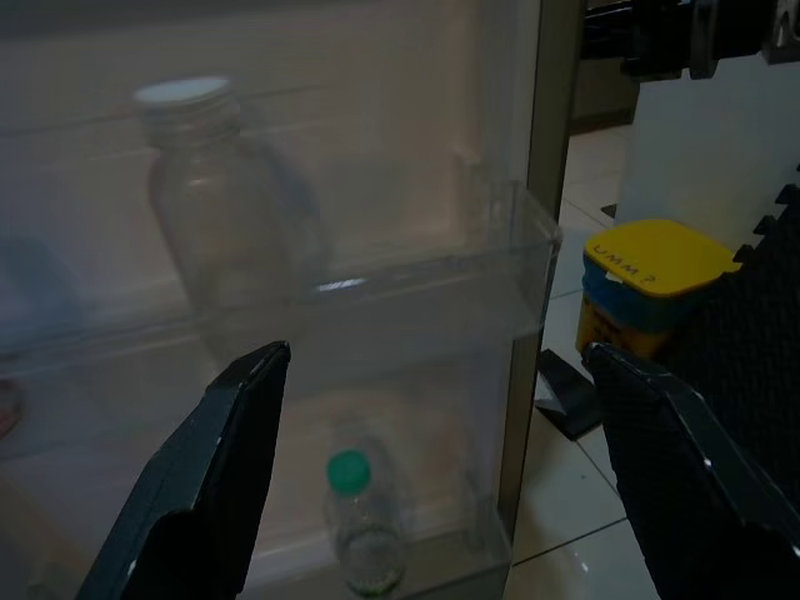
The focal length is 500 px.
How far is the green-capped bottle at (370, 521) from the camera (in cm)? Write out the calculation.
True size ≈ 5.9 cm
Edge pixels: (332, 532), (397, 515)
Apparent size = √((397 - 332)² + (532 - 515)²) = 67 px
Distance from the camera = focal length × true size / apparent size = 500 × 5.9 / 67 = 44.0 cm
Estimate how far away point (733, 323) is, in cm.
83.0
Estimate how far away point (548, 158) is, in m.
0.323
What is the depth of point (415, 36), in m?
0.269
